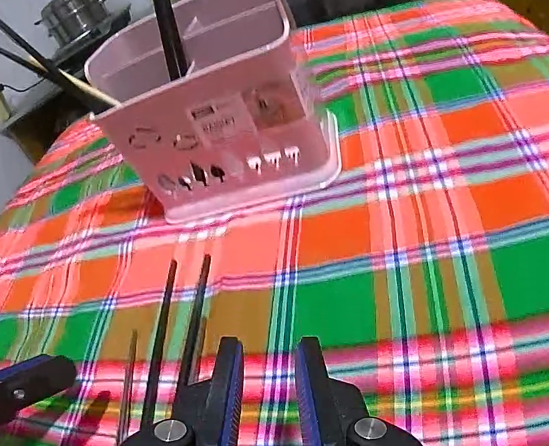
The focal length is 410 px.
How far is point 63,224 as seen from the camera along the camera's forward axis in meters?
0.398

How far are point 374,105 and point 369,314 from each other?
192mm

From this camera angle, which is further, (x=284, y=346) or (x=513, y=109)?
(x=513, y=109)

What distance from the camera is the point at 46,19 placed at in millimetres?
1225

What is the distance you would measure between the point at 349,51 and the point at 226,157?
23.2 centimetres

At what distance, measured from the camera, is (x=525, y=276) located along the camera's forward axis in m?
0.175

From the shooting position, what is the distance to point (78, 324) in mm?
281

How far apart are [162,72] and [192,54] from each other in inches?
1.03

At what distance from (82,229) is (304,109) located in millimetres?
249

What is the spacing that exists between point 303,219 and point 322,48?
299 millimetres

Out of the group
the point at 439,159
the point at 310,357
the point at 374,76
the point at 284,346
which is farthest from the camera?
the point at 374,76

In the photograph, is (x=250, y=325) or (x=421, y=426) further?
(x=250, y=325)

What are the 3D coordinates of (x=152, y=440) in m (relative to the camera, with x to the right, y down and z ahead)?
(-0.024, 0.043, 0.070)

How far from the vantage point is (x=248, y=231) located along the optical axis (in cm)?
28.0

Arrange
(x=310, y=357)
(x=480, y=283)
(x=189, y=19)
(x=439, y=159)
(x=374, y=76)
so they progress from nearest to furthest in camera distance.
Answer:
(x=310, y=357) < (x=480, y=283) < (x=439, y=159) < (x=189, y=19) < (x=374, y=76)

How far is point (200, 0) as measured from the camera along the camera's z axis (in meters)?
0.282

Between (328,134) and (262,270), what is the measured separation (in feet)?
0.410

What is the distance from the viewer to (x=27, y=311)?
0.319 metres

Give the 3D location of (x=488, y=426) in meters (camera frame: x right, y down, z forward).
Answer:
(0.090, 0.083, 0.139)

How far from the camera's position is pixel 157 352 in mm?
236

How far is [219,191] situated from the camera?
303mm

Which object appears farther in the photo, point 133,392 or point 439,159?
point 439,159

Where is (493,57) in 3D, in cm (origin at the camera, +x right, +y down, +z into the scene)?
(19.5, -15.0, 30.8)
